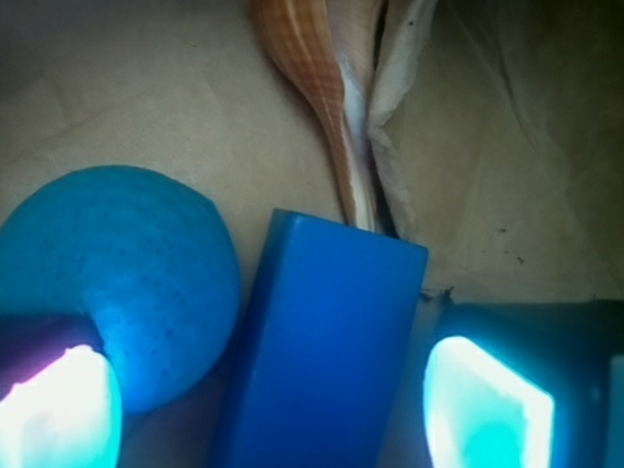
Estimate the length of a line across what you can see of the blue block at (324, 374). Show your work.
Real span ≈ 3.0 cm
Endpoints: (238, 353), (395, 391)
Span in pixels = sqrt((395 - 238)^2 + (391 - 353)^2) = 162 px
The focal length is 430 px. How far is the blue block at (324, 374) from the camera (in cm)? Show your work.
Depth = focal length * real span / span in pixels = 430 * 3.0 / 162 = 8.0 cm
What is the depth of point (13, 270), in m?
0.074
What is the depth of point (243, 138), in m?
0.097
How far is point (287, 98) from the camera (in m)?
0.099
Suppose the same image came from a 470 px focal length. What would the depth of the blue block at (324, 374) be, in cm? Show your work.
Depth = focal length * real span / span in pixels = 470 * 3.0 / 162 = 8.7 cm
